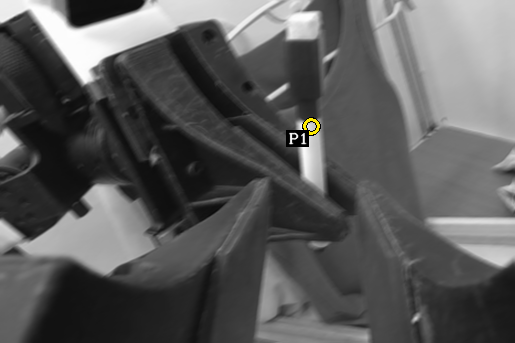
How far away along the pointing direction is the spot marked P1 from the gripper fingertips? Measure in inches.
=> 1.1 inches more.
